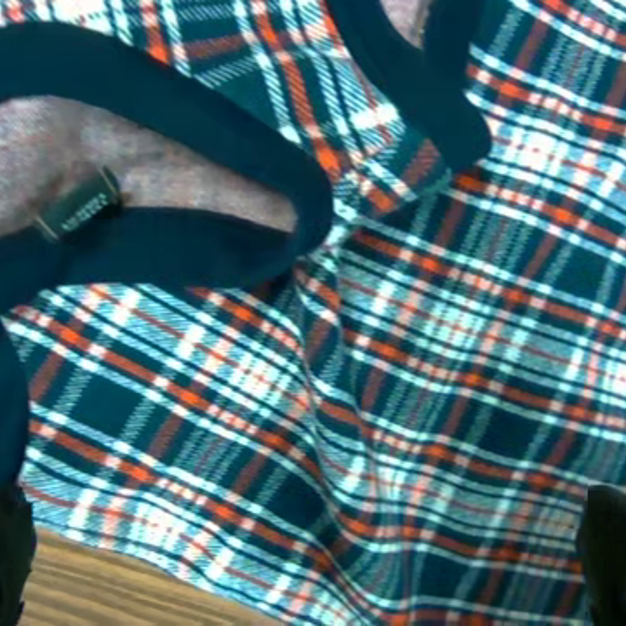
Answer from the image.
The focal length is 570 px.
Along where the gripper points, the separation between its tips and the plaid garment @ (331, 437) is 4 inches.
